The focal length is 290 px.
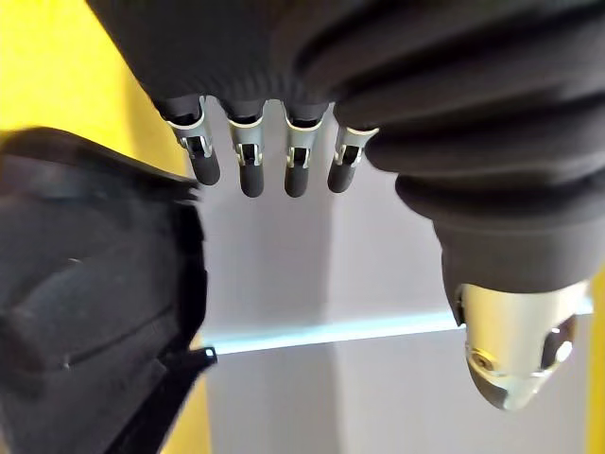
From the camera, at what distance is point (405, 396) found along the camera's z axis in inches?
25.60

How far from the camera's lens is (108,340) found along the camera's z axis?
8.06 inches

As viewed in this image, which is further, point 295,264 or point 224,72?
point 295,264

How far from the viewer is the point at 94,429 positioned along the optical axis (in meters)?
0.180

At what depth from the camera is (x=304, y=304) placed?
2.166 ft

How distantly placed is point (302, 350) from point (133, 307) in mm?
490

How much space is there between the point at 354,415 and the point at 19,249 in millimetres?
693

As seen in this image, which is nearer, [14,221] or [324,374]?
[14,221]

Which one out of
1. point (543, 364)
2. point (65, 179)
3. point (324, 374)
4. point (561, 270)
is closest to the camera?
point (561, 270)

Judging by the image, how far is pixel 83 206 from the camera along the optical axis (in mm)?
194

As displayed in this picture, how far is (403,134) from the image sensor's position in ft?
0.235

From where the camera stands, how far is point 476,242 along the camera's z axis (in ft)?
0.354

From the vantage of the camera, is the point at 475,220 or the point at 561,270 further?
the point at 561,270

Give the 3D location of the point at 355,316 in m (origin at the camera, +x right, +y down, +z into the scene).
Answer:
(0.111, 0.188, 0.662)

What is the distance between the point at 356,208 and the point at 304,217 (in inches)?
4.80

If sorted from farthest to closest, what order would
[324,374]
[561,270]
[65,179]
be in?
[324,374] > [65,179] > [561,270]

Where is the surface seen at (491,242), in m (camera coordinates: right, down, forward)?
(0.067, 0.002, 0.104)

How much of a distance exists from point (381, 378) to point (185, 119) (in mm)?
689

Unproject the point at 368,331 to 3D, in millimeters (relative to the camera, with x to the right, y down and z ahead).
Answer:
(139, 222, 660)

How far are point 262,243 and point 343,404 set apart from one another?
1.355ft

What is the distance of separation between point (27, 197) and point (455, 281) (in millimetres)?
226

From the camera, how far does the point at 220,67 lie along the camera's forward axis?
62 mm

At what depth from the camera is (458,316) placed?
15.0cm
